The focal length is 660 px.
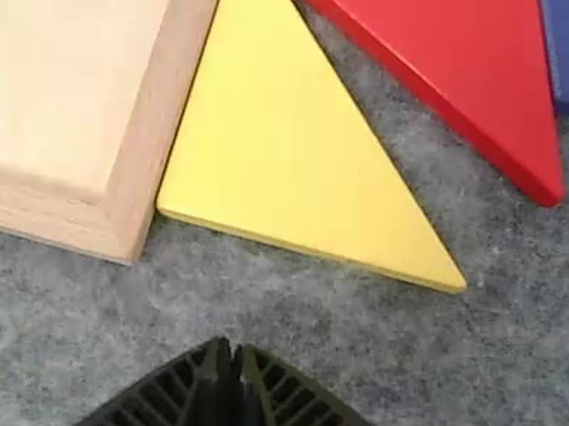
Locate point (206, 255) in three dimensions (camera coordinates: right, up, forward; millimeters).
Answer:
(-17, -9, 145)

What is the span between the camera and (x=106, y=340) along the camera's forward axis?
0.455 feet

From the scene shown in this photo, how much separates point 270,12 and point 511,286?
0.083m

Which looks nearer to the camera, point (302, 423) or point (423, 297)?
point (302, 423)

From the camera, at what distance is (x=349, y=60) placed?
15.9 centimetres

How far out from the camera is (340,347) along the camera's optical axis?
0.143 metres

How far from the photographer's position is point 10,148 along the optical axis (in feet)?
0.473

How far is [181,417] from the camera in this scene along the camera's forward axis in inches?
4.02

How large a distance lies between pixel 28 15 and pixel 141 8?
25 mm

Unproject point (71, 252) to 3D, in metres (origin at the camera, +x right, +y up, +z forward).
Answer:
(-0.046, -0.009, 0.143)

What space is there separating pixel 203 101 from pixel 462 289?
0.226 ft

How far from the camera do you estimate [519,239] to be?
0.154 m

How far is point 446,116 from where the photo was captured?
15.4 centimetres

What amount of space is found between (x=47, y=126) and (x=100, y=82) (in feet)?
0.049

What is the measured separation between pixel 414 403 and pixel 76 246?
79mm

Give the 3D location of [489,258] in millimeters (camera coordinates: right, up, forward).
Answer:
(47, -10, 152)

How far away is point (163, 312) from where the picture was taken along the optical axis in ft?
0.464

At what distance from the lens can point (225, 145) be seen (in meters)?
0.143
